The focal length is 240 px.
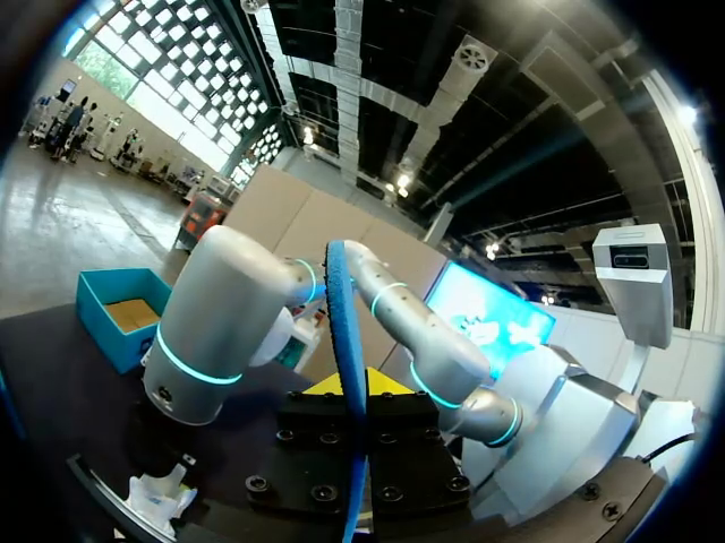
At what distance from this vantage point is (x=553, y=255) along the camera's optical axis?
5.462 metres

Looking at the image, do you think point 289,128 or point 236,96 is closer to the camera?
point 236,96

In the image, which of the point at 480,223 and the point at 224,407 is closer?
the point at 224,407

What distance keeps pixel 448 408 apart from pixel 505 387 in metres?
0.259

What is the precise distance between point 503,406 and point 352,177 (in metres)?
8.335

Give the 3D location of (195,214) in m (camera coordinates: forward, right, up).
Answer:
(3.506, -3.015, 1.146)

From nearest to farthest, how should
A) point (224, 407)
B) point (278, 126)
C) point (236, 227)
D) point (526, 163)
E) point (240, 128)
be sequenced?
point (224, 407)
point (236, 227)
point (526, 163)
point (240, 128)
point (278, 126)

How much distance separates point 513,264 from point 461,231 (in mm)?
2142

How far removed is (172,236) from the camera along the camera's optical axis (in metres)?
3.689

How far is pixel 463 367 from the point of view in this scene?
333 millimetres

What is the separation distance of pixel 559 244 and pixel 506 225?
1.689 m

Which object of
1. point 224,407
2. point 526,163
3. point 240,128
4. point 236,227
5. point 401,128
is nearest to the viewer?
point 224,407

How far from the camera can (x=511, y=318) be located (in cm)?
158.2

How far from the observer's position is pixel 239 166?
699.0 centimetres

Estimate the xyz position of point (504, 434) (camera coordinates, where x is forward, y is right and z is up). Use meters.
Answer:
(0.356, 0.304, -0.334)

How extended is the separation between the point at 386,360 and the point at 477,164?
193.58 inches

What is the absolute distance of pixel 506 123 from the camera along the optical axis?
3108 mm

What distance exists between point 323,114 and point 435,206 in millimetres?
4702

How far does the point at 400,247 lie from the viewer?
7.412ft

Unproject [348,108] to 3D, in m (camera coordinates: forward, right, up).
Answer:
(4.847, -0.308, 4.184)

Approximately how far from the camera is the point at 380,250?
2.297 meters

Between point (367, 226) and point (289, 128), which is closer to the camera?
point (367, 226)

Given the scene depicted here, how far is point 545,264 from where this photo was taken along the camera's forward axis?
6.003 meters
